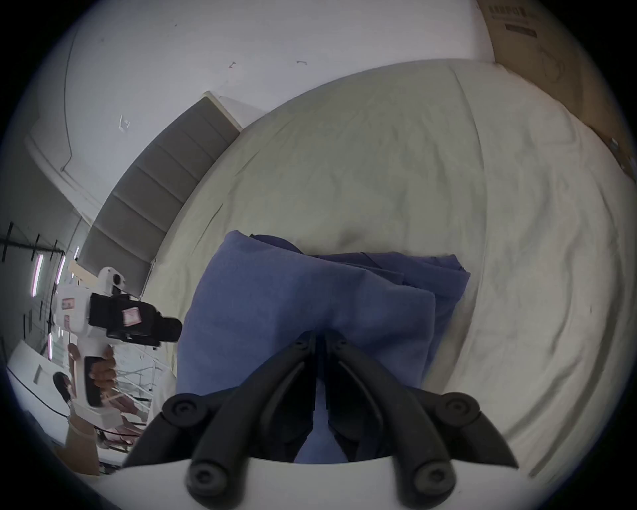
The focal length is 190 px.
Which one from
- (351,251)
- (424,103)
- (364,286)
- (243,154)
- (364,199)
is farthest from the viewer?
(243,154)

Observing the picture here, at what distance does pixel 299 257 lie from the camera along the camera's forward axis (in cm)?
12.7

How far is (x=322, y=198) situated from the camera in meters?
0.225

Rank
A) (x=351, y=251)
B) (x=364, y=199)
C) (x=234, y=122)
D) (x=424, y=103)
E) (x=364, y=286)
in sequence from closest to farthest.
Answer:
1. (x=364, y=286)
2. (x=351, y=251)
3. (x=364, y=199)
4. (x=424, y=103)
5. (x=234, y=122)

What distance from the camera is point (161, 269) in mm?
480

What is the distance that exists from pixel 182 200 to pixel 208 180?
239 mm

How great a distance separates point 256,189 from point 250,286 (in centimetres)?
26.6

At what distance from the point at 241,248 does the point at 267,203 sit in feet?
0.541

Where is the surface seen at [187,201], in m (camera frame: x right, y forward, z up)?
(-0.603, 0.711, 0.249)

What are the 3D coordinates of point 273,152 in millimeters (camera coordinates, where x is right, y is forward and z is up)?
(-108, 398, 245)

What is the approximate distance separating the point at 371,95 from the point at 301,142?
227 mm

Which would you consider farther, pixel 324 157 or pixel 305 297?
pixel 324 157

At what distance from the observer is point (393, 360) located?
92mm

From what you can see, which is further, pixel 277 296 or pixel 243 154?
pixel 243 154

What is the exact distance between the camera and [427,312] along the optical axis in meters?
0.095

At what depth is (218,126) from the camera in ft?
2.776

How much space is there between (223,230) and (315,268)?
274mm

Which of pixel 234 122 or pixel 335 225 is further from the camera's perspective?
pixel 234 122

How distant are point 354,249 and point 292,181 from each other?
0.174 meters

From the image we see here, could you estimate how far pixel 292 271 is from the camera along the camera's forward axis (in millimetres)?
120

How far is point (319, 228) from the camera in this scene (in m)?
0.203

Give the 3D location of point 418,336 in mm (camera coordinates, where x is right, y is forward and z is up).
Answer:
(58, 93, -47)

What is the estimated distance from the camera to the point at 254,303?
119 mm
